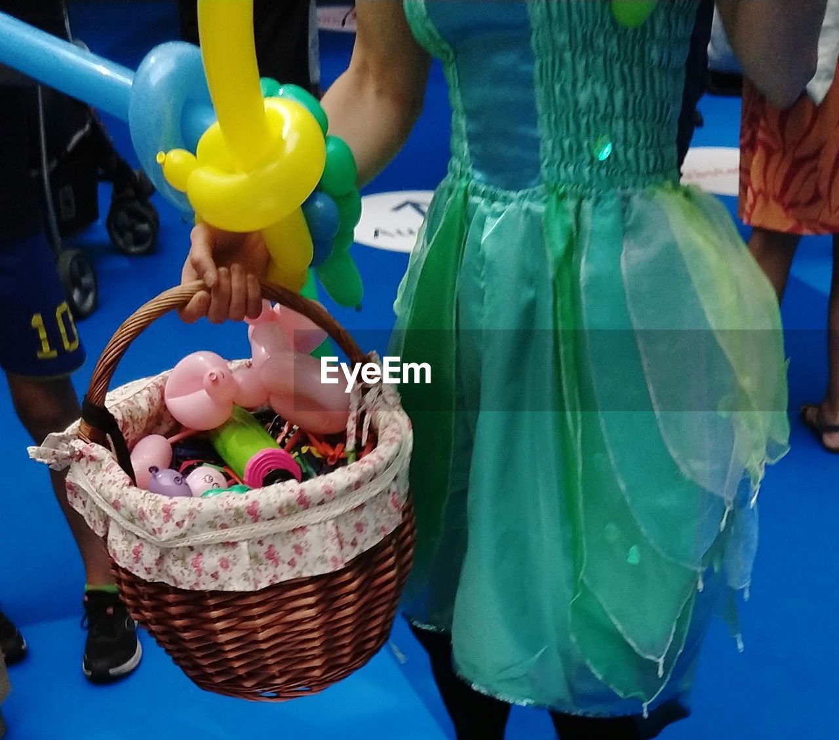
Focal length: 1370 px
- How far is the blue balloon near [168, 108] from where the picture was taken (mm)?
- Looks like 1348 mm.
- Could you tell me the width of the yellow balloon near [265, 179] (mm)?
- It's about 138 mm across.
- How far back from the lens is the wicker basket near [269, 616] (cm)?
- The wicker basket near [269, 616] sits about 131.4 cm away.
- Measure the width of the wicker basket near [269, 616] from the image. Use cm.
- Maybe 28.3 cm.
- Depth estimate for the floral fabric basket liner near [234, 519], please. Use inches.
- Maybe 50.6 in.
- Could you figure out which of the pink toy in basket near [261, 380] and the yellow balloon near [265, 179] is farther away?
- The pink toy in basket is further.
